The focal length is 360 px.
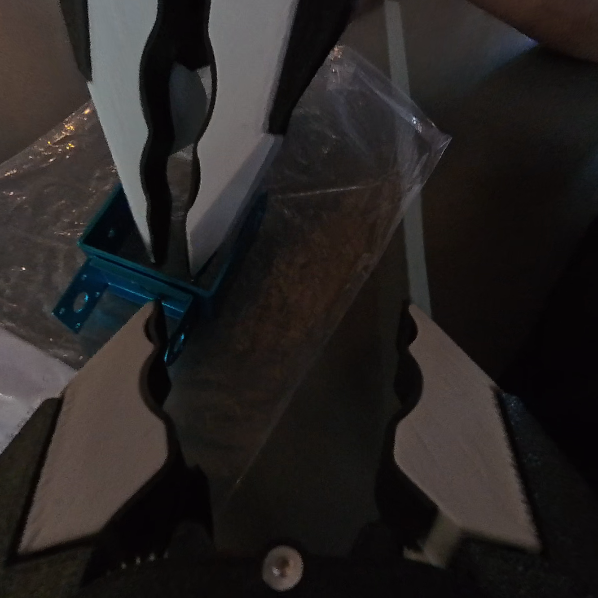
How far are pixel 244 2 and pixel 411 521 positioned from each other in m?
0.138

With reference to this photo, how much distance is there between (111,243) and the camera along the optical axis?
0.156 metres

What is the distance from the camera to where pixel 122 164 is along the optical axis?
0.132 metres

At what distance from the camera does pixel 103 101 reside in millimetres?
127

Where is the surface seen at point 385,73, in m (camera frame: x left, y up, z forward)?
(-0.057, 0.148, 0.260)

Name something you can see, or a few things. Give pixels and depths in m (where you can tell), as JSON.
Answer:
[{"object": "clear plastic bag", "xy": [328, 220]}, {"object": "blue metal bracket", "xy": [133, 275], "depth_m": 0.140}]

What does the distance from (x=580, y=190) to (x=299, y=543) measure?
0.870 feet

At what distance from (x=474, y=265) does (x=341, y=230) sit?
0.075 metres

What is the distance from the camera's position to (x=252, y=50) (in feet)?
0.372

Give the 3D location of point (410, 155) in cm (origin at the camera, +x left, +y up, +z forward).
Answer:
(-6.7, 8.4, 23.0)

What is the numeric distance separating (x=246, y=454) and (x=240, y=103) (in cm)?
12.3

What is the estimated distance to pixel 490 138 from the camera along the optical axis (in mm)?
251

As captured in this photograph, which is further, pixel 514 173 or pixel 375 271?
pixel 514 173

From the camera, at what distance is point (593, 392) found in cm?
15.3

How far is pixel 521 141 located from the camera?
254mm

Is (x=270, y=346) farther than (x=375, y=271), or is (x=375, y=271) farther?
(x=375, y=271)

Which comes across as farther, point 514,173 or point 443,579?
point 514,173

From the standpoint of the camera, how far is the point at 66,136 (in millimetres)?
190
